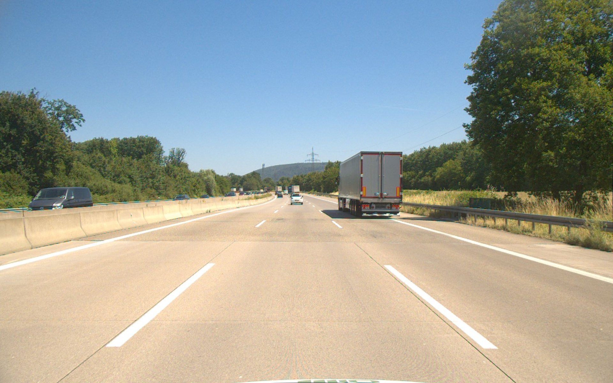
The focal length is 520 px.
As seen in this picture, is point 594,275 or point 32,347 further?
point 594,275

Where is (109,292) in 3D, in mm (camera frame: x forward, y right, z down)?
(7846, -3068, 1512)

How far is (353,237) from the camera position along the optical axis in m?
17.9

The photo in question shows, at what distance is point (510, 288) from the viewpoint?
8.47 m

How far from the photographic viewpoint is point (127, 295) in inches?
303

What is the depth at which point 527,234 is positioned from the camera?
64.2ft

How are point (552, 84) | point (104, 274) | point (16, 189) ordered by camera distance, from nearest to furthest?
1. point (104, 274)
2. point (552, 84)
3. point (16, 189)

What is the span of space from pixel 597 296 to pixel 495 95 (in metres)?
23.4

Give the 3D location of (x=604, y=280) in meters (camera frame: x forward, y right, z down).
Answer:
(9.27, 5.27, 1.57)

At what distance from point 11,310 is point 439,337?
212 inches

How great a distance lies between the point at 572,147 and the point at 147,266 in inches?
938

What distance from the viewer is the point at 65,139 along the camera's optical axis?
3133 inches

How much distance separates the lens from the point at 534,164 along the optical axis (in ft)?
93.4

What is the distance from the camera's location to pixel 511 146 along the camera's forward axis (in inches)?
1312

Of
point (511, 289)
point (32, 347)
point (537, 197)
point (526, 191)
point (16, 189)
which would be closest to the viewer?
point (32, 347)

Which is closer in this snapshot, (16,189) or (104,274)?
(104,274)

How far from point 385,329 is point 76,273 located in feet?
21.4

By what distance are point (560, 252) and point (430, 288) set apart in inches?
280

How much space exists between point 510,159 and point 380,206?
32.1ft

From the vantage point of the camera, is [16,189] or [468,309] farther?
[16,189]

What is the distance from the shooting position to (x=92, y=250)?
1344 cm

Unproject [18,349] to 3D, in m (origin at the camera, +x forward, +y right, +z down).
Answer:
(4.96, -2.82, 1.48)

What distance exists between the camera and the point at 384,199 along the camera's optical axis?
30596mm
